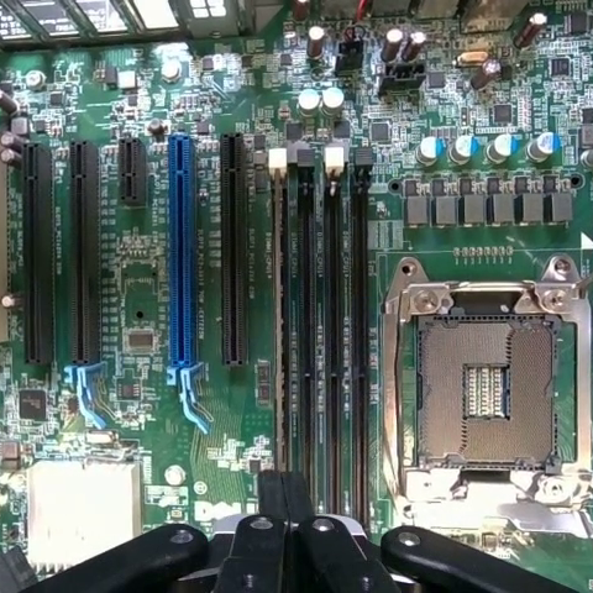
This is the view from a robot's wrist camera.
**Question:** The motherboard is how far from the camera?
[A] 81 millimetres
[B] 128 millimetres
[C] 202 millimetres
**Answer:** [C]

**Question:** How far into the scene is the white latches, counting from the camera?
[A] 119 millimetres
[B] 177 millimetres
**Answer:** [B]

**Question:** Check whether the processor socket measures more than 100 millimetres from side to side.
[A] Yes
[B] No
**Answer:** [B]

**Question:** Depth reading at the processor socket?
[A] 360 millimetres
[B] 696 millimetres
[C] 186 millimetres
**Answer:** [C]

